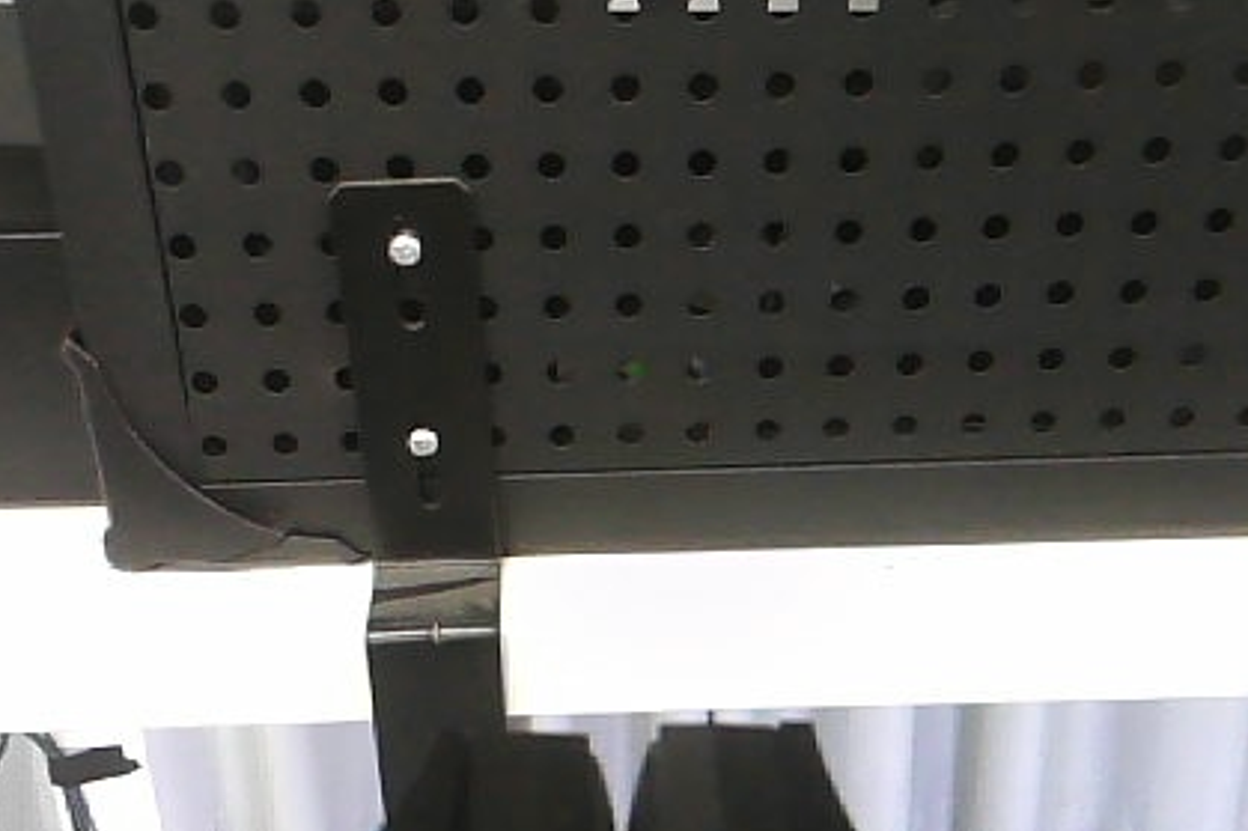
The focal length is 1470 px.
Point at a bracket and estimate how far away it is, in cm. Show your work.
Location: (406, 233)
Opposite edges: (370, 496), (494, 485)
Size in the image = √((494 − 370)² + (496 − 485)²) = 124 px
True size ≈ 2.9 cm
Depth = focal length × true size ÷ size in the image = 1470 × 2.9 ÷ 124 = 34.4 cm
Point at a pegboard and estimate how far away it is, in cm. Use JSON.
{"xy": [903, 132], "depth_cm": 31.8}
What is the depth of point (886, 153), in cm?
32.0
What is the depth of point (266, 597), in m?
0.355
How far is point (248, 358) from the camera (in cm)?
33.5
